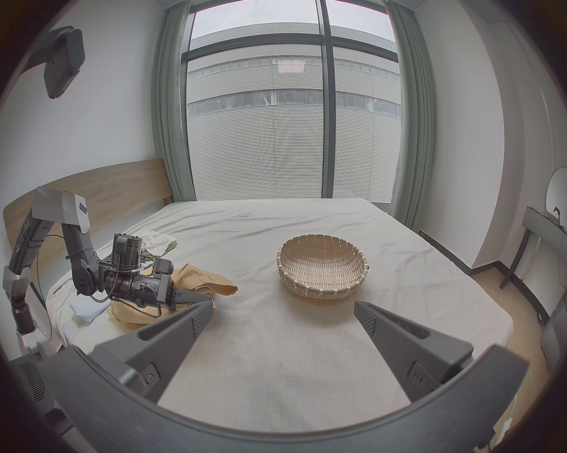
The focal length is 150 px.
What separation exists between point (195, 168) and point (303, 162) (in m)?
1.11

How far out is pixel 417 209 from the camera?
123.7 centimetres

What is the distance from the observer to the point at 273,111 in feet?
3.97

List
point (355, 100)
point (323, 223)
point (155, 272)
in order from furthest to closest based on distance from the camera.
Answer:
point (355, 100) > point (323, 223) > point (155, 272)

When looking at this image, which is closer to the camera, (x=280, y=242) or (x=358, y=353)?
(x=358, y=353)

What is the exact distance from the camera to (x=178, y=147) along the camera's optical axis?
117.1 centimetres

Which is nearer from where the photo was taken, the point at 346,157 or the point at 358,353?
the point at 358,353

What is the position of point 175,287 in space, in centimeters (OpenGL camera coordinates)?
(-18.7, -10.6, -22.1)

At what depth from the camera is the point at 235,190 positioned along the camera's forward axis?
1492 mm

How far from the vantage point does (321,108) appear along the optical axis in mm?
1193

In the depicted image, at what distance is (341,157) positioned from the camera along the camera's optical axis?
1267 mm

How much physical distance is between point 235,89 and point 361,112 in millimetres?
1188

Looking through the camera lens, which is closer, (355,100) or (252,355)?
(252,355)

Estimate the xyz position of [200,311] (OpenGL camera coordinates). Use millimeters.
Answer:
(-50, -51, -78)

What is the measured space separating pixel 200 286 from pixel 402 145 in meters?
1.72

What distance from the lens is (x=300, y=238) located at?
552 mm

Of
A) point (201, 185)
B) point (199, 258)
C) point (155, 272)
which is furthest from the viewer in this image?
point (201, 185)

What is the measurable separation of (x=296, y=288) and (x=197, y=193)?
5.176 feet

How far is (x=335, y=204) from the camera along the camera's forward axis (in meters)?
1.19

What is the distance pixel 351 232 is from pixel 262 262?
47.4cm

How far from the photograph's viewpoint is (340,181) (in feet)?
4.43

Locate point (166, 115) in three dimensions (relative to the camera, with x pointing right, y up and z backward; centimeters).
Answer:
(-110.8, 105.3, -101.7)

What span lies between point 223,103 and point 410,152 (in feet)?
5.95
